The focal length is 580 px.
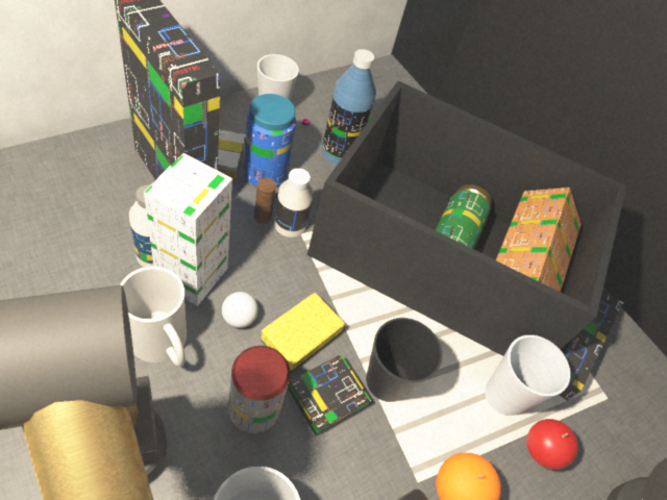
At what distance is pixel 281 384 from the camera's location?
0.647 metres

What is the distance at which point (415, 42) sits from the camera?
2.438 meters

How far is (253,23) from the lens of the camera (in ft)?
3.304

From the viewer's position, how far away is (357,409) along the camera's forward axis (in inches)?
29.94

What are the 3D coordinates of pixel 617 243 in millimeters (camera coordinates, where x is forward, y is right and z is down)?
(1176, 574, -14)

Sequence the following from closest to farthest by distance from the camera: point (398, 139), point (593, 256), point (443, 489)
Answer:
point (443, 489), point (593, 256), point (398, 139)

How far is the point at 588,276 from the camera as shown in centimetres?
79.2

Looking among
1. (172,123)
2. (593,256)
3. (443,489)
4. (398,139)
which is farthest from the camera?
(398,139)

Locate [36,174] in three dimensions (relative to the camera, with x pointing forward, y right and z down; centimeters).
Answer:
(90.2, -45.9, -11.7)

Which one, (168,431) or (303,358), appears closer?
(168,431)

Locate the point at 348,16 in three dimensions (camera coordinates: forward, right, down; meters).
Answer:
(1.111, 0.029, -0.447)

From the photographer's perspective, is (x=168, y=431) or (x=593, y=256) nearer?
(x=168, y=431)

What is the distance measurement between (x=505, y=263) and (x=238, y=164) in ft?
1.479

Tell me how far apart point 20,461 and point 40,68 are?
0.555 m

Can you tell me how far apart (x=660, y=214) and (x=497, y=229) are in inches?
13.07

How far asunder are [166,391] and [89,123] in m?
0.506

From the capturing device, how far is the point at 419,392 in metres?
0.803

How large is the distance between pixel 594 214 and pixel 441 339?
31.9 cm

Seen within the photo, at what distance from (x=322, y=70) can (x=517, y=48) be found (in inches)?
16.32

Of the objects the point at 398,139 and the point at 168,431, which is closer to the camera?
the point at 168,431

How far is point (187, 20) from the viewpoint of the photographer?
0.933 meters

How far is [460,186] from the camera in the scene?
1000mm

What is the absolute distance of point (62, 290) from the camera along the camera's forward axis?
2.619 ft
